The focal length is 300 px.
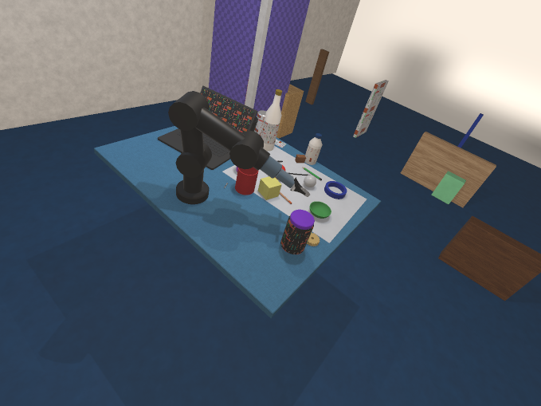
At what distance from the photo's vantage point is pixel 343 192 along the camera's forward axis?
1.344 m

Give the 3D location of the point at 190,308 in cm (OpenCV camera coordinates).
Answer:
(-45.2, 58.9, 173.9)

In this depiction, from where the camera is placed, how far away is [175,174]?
1242 millimetres

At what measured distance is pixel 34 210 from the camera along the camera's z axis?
201.0 cm

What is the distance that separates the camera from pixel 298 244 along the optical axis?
101.1 cm

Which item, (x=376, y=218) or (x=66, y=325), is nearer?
(x=66, y=325)

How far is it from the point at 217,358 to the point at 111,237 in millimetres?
1028

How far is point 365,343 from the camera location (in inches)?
70.67

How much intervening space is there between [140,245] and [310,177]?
1265 mm

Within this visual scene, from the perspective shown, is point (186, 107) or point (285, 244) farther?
point (285, 244)

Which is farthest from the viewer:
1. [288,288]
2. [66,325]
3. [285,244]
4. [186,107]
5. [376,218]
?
[376,218]

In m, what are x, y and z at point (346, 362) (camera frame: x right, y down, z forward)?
(0.414, 0.868, 1.691)

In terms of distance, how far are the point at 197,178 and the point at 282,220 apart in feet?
1.157

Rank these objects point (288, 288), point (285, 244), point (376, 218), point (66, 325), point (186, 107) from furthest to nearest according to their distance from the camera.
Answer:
point (376, 218) > point (66, 325) > point (285, 244) > point (288, 288) > point (186, 107)

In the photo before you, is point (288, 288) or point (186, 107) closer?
point (186, 107)

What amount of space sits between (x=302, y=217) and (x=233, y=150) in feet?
1.016

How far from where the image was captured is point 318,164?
4.993 feet

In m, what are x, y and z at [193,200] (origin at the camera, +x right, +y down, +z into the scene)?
(-0.283, -0.010, 1.116)

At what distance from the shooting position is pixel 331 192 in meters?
1.328

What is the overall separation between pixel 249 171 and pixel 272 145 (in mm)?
321

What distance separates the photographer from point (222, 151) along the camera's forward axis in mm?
1410

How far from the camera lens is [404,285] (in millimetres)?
2174

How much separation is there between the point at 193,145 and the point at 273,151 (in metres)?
0.601
